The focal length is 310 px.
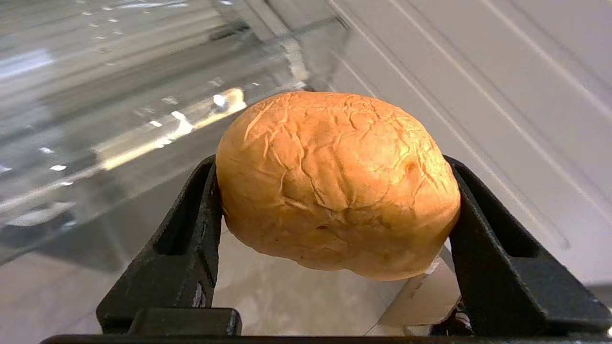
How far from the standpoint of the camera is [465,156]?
1.024 ft

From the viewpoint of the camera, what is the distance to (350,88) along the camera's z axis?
37.8 cm

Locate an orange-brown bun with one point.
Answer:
(335, 184)

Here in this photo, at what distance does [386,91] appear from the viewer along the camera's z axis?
1.133 ft
